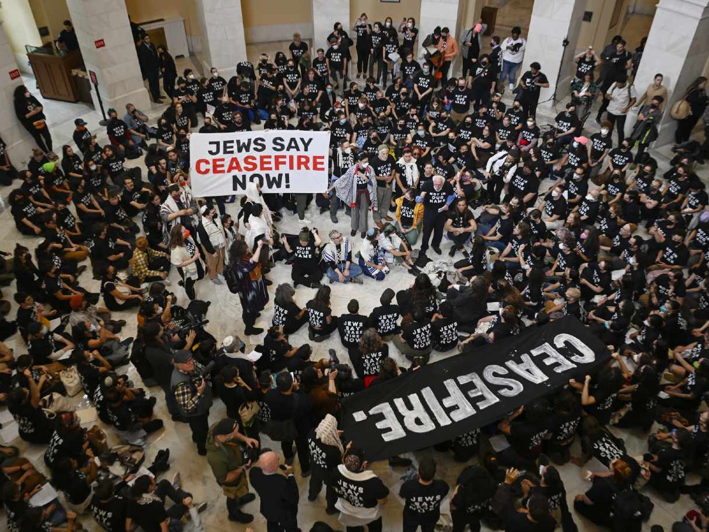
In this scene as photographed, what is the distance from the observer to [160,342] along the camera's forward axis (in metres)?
7.47

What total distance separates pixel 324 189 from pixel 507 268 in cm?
373

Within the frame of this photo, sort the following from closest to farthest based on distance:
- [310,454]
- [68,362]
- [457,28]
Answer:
[310,454], [68,362], [457,28]

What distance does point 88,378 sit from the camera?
7.27 metres

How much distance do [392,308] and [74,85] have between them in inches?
505

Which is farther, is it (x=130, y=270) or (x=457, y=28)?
(x=457, y=28)

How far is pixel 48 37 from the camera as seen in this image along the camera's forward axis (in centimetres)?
1713

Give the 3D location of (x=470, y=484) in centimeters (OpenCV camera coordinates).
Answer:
(113, 215, 575)

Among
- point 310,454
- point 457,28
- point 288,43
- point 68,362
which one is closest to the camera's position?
point 310,454

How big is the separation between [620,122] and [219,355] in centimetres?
1130

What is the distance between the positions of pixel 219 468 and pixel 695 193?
9155mm

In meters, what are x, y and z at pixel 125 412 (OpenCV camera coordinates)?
(-2.87, 1.84, 7.33)

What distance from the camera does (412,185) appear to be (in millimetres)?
11406

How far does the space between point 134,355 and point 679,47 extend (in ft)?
41.8

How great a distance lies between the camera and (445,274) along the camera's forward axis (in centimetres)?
998

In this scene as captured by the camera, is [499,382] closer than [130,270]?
Yes

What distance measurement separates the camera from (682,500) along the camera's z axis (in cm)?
693

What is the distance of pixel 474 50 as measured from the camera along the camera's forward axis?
16742 mm

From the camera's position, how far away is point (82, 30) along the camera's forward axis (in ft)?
47.3

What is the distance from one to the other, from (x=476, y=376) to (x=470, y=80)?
9.80 metres

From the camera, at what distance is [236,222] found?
35.7ft

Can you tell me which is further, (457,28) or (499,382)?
(457,28)

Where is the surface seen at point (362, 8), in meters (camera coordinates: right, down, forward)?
(0.26, -8.73, 19.86)
